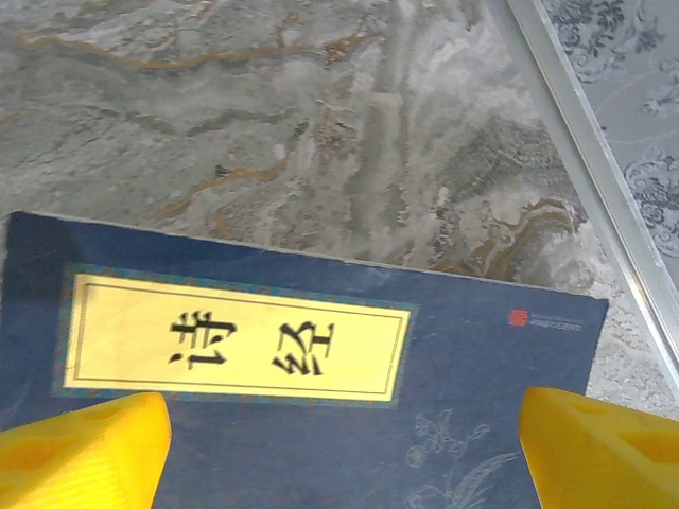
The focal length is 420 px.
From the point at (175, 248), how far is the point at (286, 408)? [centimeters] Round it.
6 centimeters
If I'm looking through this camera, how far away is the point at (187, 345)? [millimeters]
112 millimeters
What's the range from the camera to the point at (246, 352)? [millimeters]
117 millimeters
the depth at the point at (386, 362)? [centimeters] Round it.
13 centimeters
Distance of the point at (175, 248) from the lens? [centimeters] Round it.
11 centimeters
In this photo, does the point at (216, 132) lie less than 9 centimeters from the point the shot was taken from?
no
